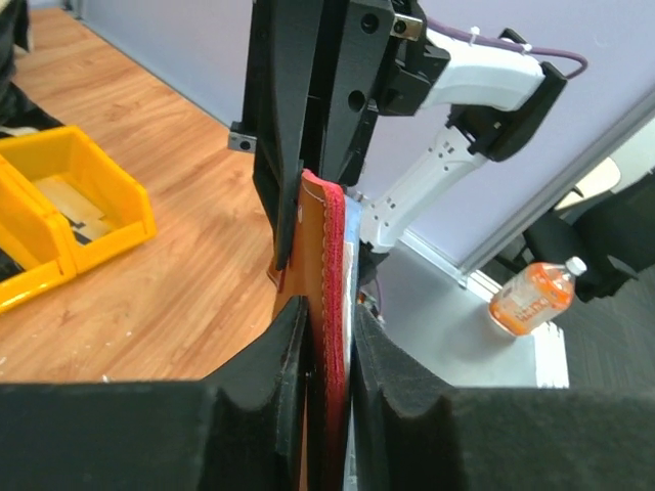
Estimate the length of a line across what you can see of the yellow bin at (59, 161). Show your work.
Physical span ~ 18.6 cm
Edge pixels: (36, 133), (126, 250)
Apparent span = sqrt((126 - 36)**2 + (250 - 133)**2) = 148 px
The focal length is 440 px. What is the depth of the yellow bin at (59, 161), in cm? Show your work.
Distance = focal length * physical span / apparent span = 440 * 18.6 / 148 = 55.3 cm
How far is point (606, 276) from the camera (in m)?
2.28
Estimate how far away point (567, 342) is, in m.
2.58
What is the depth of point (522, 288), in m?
0.87
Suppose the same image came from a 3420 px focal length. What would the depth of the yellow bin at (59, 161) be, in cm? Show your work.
Distance = focal length * physical span / apparent span = 3420 * 18.6 / 148 = 429.8 cm
